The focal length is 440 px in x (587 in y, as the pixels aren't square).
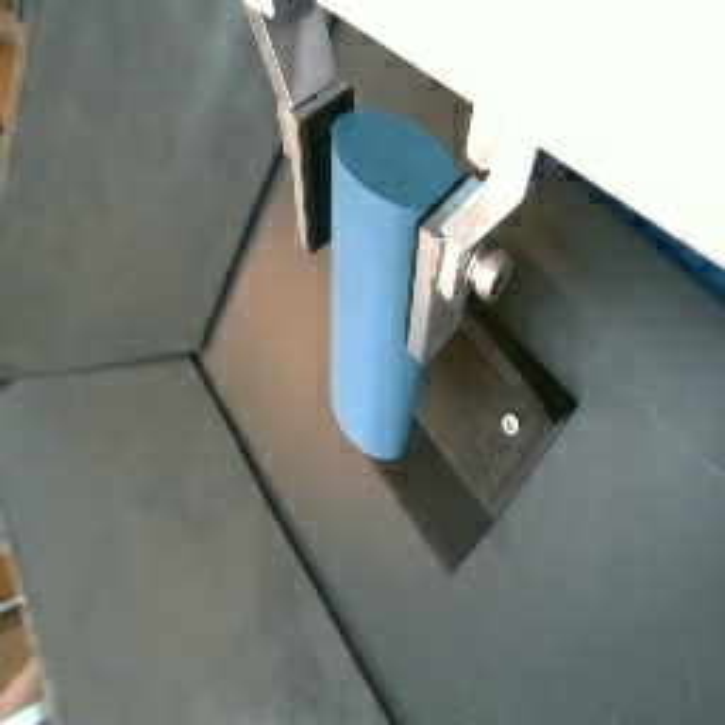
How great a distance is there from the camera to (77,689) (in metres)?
0.351

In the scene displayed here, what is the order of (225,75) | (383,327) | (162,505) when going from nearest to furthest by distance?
(383,327) → (225,75) → (162,505)

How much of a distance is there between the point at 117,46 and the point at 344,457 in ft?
1.031

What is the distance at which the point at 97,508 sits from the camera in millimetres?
410

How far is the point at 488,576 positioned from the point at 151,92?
39.1 centimetres

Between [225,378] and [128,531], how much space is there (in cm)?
13.6

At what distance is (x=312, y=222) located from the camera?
0.148 metres

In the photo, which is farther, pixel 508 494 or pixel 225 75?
pixel 225 75

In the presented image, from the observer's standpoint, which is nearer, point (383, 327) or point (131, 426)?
point (383, 327)

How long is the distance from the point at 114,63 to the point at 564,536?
1.420ft

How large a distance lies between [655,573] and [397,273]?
0.720ft

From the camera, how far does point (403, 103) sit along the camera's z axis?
326 mm

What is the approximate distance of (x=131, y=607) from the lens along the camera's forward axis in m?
0.373

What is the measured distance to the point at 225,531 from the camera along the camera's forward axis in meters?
0.396

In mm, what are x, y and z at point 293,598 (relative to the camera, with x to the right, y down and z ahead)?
(-51, 149, 370)

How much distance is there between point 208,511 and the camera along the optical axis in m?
0.404

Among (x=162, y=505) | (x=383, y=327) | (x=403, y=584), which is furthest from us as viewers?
(x=162, y=505)

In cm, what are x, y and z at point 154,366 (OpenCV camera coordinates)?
(-21.4, 0.3, 47.1)

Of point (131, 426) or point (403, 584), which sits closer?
point (403, 584)

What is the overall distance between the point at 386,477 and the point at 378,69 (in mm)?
231

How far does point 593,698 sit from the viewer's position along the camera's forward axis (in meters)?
0.261

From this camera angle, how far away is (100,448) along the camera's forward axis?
0.434 m

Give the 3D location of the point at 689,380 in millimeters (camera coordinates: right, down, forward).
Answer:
(178, 7, 232)
